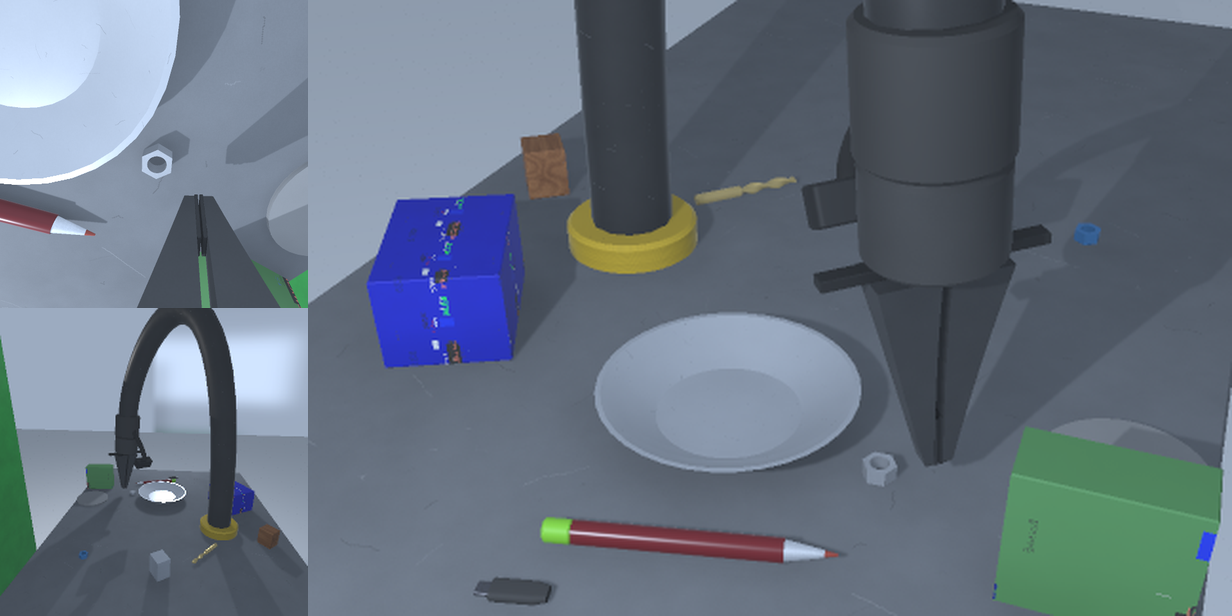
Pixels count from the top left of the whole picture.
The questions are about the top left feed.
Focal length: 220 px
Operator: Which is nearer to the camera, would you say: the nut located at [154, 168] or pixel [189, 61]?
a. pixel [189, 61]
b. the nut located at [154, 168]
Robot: a. pixel [189, 61]
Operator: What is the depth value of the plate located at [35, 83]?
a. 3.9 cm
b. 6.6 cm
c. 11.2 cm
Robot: c. 11.2 cm
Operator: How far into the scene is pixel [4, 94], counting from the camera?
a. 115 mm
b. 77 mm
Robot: a. 115 mm
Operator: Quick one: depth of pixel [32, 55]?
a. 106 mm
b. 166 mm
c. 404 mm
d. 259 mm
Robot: a. 106 mm
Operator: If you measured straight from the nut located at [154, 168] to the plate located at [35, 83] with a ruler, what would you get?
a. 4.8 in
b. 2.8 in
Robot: b. 2.8 in
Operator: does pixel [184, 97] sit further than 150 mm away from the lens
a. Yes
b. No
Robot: b. No
